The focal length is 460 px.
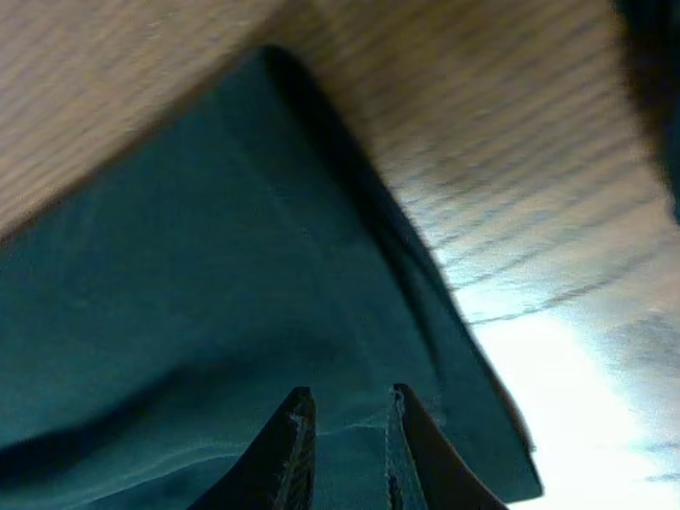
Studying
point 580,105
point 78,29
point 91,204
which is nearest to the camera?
point 580,105

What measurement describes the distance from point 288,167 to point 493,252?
6.8cm

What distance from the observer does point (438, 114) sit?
0.418 ft

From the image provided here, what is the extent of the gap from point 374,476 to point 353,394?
0.040 m

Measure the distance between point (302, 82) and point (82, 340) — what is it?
136 mm

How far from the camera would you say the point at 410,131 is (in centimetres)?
13.1

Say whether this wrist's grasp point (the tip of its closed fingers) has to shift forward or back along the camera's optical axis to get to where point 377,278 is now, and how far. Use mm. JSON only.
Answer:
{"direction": "forward", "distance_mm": 54}

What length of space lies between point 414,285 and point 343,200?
0.035 m

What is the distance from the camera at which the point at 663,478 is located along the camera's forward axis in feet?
0.506

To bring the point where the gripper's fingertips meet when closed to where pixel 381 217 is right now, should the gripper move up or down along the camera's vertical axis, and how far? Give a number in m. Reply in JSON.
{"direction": "up", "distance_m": 0.046}

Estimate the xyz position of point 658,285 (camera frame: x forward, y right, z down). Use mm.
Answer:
(131, 93, 9)

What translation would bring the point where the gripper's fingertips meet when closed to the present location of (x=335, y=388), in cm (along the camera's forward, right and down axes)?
(7.1, -0.4, 1.4)

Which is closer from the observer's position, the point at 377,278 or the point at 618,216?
the point at 618,216

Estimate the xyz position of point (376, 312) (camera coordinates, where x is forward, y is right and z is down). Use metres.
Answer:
(0.153, 0.012, 0.019)

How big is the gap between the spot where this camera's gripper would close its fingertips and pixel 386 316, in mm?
61

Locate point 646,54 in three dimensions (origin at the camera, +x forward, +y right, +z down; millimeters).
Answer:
(111, 77, -50)

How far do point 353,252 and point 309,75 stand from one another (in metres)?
0.055

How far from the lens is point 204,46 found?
13.4 cm

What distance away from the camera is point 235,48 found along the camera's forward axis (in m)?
0.132

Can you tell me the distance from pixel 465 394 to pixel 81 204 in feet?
0.491

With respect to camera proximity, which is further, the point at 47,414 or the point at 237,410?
the point at 47,414

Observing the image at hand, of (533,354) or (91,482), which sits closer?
(533,354)

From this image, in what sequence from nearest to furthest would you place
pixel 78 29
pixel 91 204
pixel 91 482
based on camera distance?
pixel 78 29
pixel 91 204
pixel 91 482

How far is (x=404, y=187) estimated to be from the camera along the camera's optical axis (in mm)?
137

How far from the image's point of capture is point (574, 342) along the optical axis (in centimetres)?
14.3

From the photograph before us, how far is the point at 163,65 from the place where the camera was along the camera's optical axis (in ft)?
0.455

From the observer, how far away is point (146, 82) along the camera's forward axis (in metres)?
0.142
